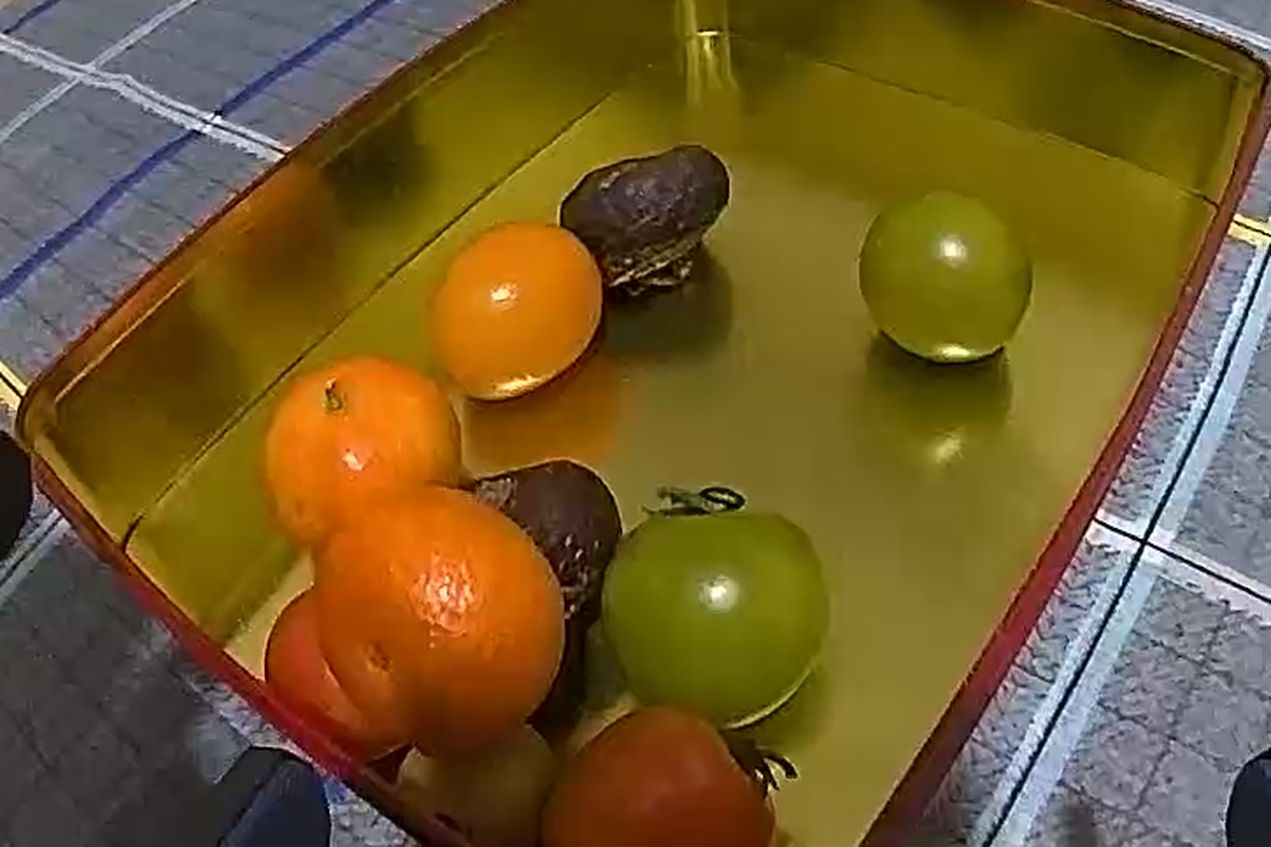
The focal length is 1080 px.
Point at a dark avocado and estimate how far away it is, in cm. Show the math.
Pixel: (644, 213)
Endpoints: (620, 162), (693, 266)
Apparent span = √((693 − 620)² + (266 − 162)²) = 127 px
True span ≈ 2.8 cm
Distance = focal length × true span / apparent span = 1080 × 2.8 / 127 = 23.8 cm
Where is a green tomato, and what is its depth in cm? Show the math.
Pixel: (945, 269)
Endpoints: (861, 277), (1031, 277)
Apparent span = 1031 − 861 = 170 px
True span ≈ 3.5 cm
Distance = focal length × true span / apparent span = 1080 × 3.5 / 170 = 22.2 cm
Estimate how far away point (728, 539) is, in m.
0.17
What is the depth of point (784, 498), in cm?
21.2
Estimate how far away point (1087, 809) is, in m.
0.17
